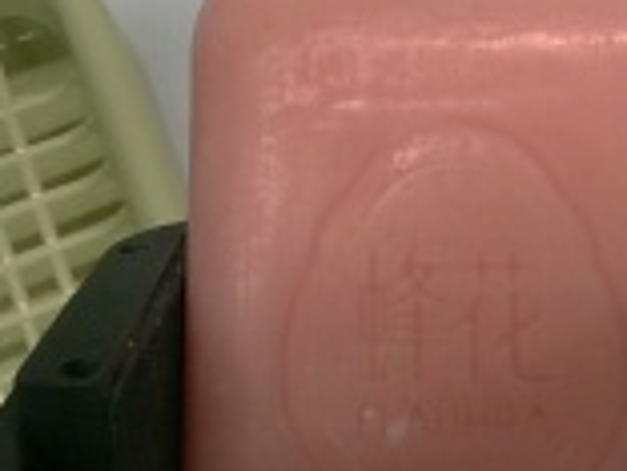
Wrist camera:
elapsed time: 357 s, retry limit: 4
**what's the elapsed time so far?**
The elapsed time is 357 s.

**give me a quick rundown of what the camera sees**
A pink block with rounded corners and an embossed oval fills most of the view. A black part sits against its left side, and a pale yellow-green slatted plastic item is at the upper left.

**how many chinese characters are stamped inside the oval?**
There are two Chinese characters stamped inside the oval.

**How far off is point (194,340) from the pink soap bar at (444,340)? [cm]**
approx 2.4 centimetres

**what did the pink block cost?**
Can't tell from a photo.

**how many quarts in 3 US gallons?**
There are 12 quarts in 3 US gallons.

